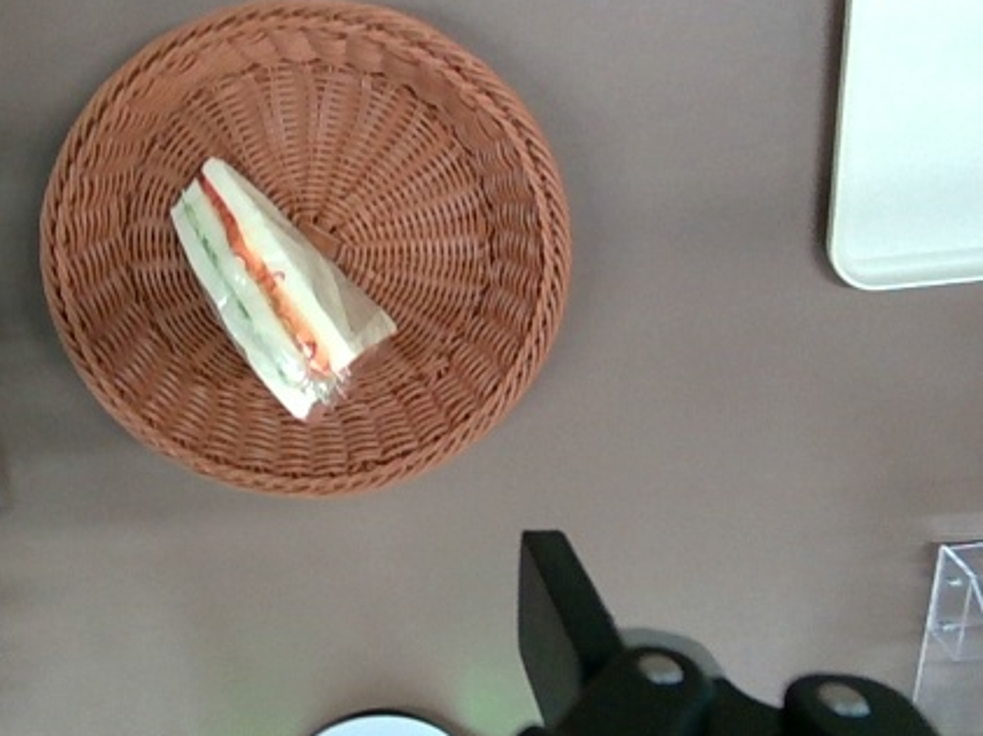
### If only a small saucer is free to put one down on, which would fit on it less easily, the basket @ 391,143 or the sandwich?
The basket

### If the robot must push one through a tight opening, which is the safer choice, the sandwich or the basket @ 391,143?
The sandwich

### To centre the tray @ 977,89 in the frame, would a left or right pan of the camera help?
Right

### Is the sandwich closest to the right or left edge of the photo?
Left

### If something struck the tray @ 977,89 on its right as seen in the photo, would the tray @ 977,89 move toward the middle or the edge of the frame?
The middle

